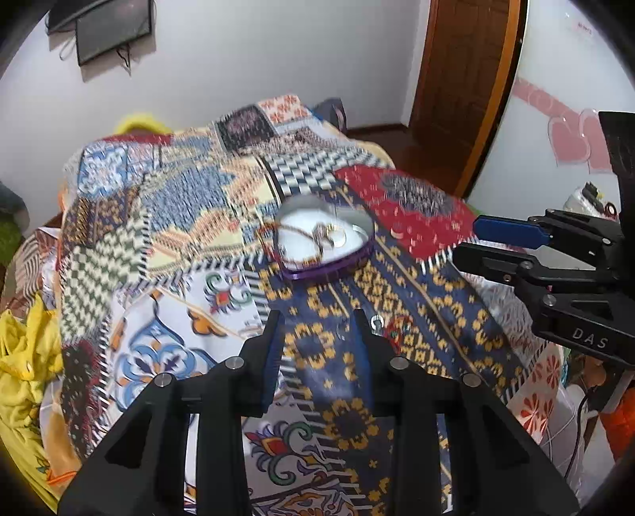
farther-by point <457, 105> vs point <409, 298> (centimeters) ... 112.7
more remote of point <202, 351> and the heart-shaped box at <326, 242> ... heart-shaped box at <326, 242>
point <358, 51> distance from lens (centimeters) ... 120.6
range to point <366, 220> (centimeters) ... 23.5
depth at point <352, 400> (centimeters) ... 15.7
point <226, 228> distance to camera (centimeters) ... 25.8
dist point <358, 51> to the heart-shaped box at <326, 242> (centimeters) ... 169.6
